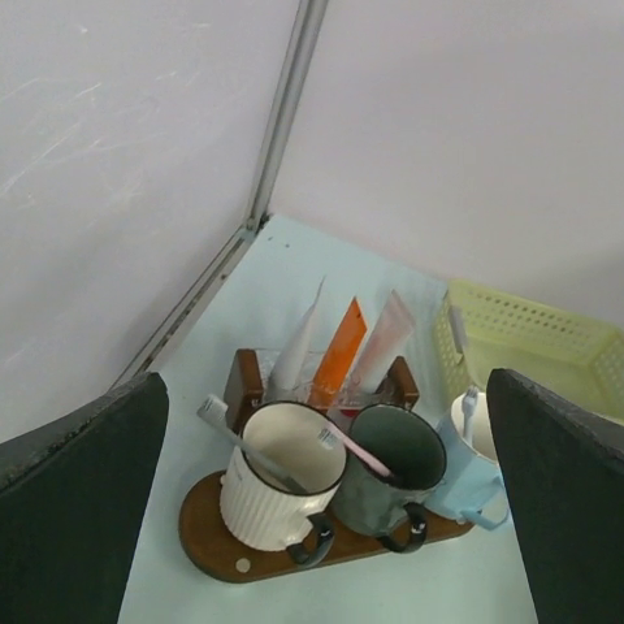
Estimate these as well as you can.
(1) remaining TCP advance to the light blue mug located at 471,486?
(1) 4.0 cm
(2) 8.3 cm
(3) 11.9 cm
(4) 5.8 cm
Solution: 3
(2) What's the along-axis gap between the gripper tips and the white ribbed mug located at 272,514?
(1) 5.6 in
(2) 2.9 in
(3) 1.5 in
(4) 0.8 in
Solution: 2
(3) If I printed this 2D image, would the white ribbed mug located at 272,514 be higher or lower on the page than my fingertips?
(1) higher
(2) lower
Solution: 2
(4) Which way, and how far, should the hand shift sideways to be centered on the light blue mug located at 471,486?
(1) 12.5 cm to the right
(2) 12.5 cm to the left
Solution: 1
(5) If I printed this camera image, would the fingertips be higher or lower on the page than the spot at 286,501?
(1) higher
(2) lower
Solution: 1
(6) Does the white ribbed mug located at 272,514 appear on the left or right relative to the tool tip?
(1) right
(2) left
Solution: 2
